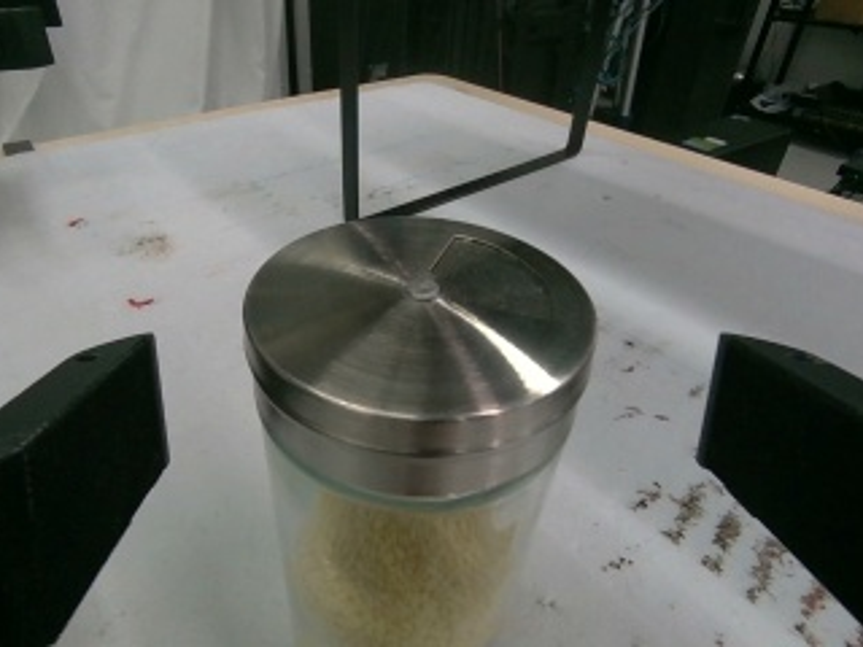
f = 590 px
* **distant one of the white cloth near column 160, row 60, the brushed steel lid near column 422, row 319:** The white cloth
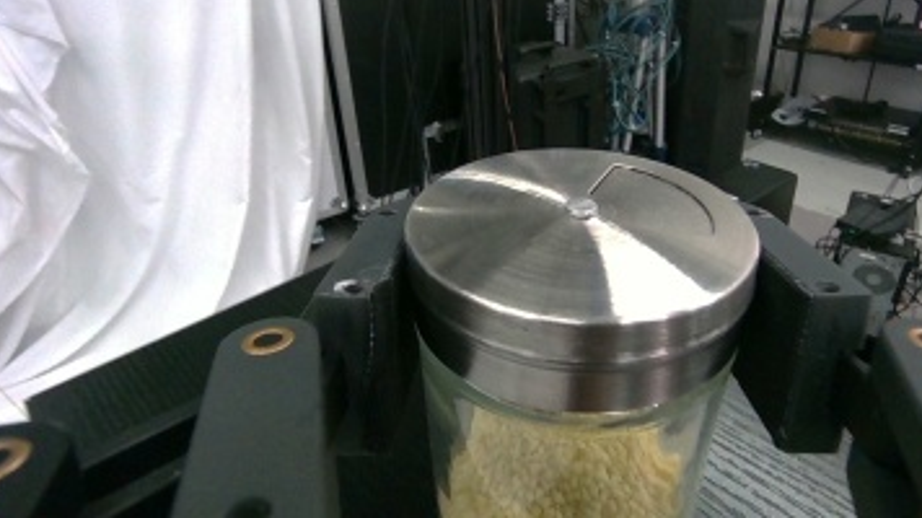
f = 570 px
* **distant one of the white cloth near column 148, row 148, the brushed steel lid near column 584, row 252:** The white cloth
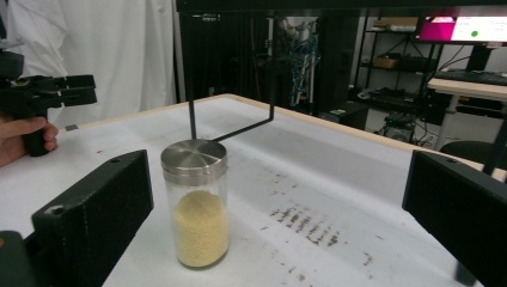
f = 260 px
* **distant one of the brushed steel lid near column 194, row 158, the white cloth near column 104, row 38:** The white cloth
